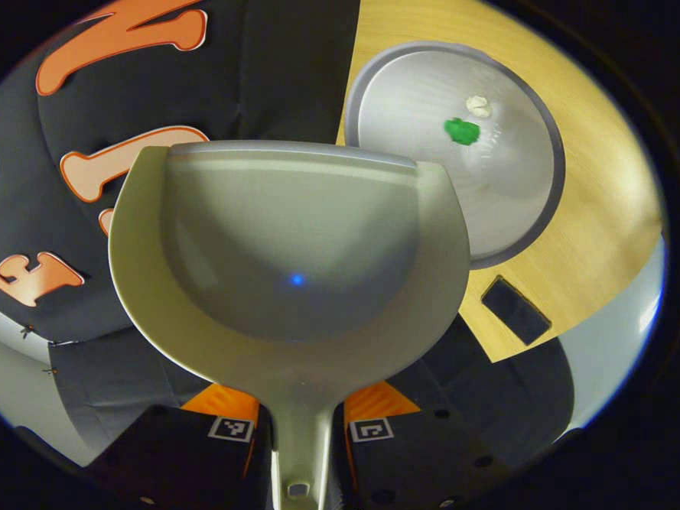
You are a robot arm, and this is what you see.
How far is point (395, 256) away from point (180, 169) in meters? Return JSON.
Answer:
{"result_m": 0.157}
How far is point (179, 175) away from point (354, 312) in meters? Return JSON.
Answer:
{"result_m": 0.153}
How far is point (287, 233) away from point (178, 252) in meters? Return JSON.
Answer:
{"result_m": 0.072}
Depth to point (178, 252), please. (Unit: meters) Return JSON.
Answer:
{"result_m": 0.129}
